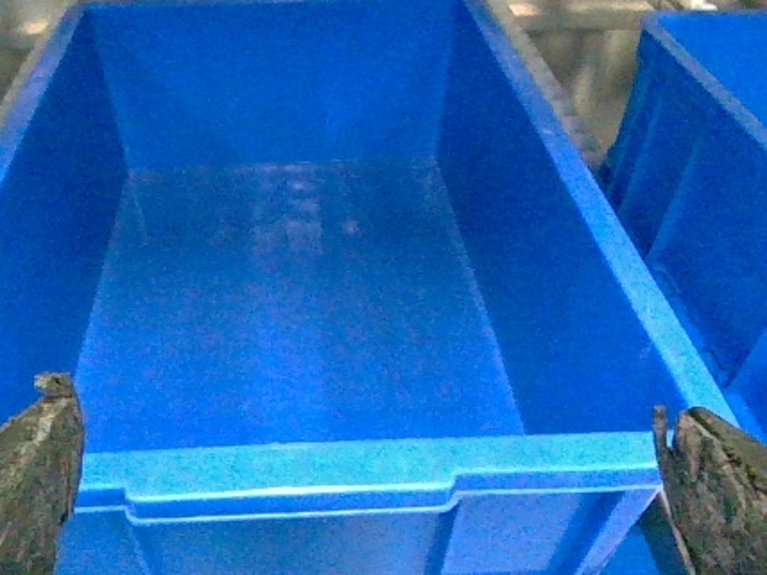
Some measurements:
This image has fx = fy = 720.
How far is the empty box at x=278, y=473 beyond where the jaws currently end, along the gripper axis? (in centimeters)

11.2 centimeters

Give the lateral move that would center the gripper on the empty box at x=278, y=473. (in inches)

Left 0.8 inches

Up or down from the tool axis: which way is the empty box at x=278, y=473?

Down

